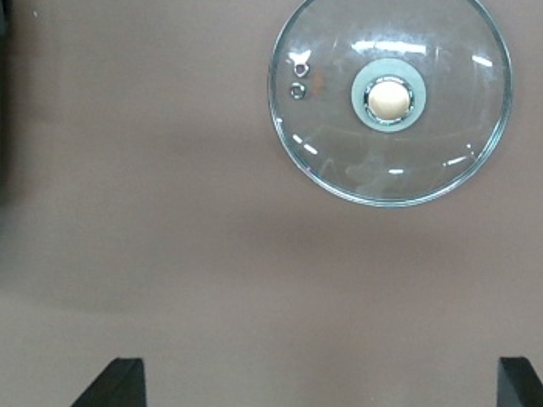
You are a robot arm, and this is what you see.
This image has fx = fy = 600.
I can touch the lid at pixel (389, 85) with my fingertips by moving 4 cm right, 8 cm up and 41 cm forward.
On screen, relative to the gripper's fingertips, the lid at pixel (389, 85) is higher.
